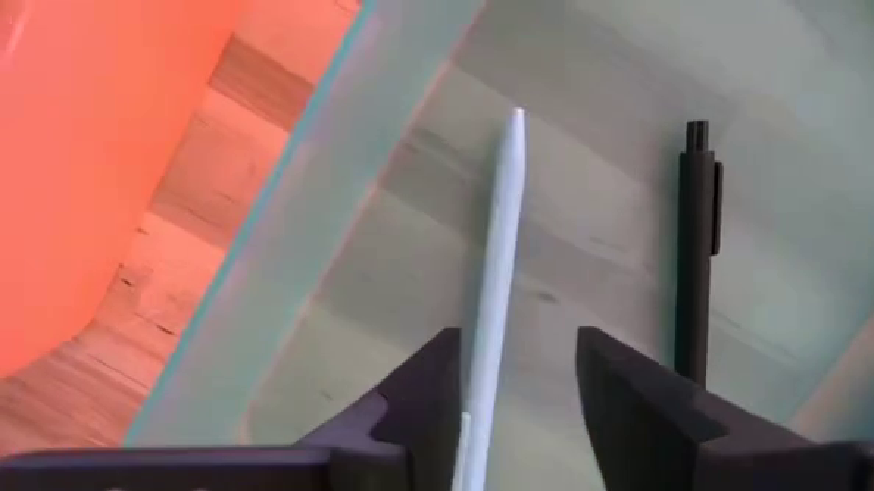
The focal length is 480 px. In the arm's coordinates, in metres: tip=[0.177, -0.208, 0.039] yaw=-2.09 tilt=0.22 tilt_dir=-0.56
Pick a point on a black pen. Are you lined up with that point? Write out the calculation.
Black pen: pixel (696, 252)
Where the gripper would land: (511, 302)
Gap right in the picture: about 0.059 m
Gap up in the picture: about 0.018 m
Picture right, in the arm's axes = (cos(yaw), sin(yaw)) = (cos(-2.09), sin(-2.09)) = (-0.496, -0.868)
Picture up, in the arm's axes = (-sin(yaw), cos(yaw)) = (0.868, -0.496)
Move = gap right * picture right + gap up * picture up = 0.059 * (-0.496, -0.868) + 0.018 * (0.868, -0.496) = (-0.014, -0.060) m
New position = tip + move = (0.177, -0.208) + (-0.014, -0.060) = (0.163, -0.268) m
Length of the move = sqrt((-0.014)^2 + (-0.060)^2) = 0.062 m
Lined up (within 0.02 m)? 0.062 >= 0.02, so no
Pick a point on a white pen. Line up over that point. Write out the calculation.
White pen: pixel (499, 234)
Where the gripper would land: (511, 302)
Gap right in the picture: about -0.004 m
Gap up in the picture: about 0.023 m
Picture right, in the arm's axes = (cos(yaw), sin(yaw)) = (cos(-2.09), sin(-2.09)) = (-0.496, -0.868)
Picture up, in the arm's axes = (-sin(yaw), cos(yaw)) = (0.868, -0.496)
Move = gap right * picture right + gap up * picture up = -0.004 * (-0.496, -0.868) + 0.023 * (0.868, -0.496) = (0.022, -0.008) m
New position = tip + move = (0.177, -0.208) + (0.022, -0.008) = (0.199, -0.216) m
Length of the move = sqrt(0.022^2 + (-0.008)^2) = 0.023 m
Lined up to begin with (within 0.02 m)? 0.023 >= 0.02, so no
